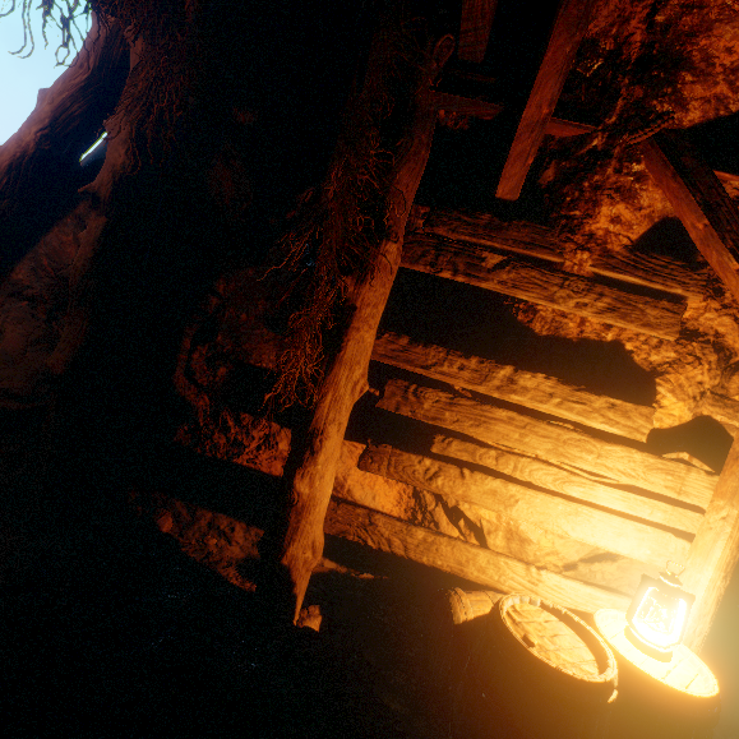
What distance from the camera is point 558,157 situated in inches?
104

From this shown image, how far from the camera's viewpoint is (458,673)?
2.57m

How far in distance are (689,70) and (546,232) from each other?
1019 millimetres

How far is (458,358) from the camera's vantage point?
9.38ft

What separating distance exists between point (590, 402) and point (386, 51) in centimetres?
251

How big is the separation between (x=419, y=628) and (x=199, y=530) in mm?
2047

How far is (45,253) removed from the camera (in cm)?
348

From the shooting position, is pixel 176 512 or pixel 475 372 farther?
pixel 176 512

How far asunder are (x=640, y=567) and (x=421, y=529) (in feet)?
6.43

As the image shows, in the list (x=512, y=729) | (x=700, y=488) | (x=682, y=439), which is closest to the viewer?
(x=512, y=729)

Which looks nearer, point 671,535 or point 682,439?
point 671,535

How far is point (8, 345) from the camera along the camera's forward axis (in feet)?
11.5

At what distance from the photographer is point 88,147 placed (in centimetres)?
343

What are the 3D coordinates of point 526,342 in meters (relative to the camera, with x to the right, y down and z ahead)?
(1.15, -0.19, 2.93)

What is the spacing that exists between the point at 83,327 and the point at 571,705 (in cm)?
372

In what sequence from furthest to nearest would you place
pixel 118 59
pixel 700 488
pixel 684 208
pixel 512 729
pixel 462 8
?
pixel 118 59
pixel 700 488
pixel 684 208
pixel 462 8
pixel 512 729

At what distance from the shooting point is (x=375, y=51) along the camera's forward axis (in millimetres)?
2366

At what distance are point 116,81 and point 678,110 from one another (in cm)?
387

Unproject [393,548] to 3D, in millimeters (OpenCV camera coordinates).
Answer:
(187, 1312, 3015)

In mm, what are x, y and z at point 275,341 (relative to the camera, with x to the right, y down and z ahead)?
(-775, -234, 3416)

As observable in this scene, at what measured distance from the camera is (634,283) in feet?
8.80

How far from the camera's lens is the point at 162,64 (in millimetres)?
2247

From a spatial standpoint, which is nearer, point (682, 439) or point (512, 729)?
point (512, 729)
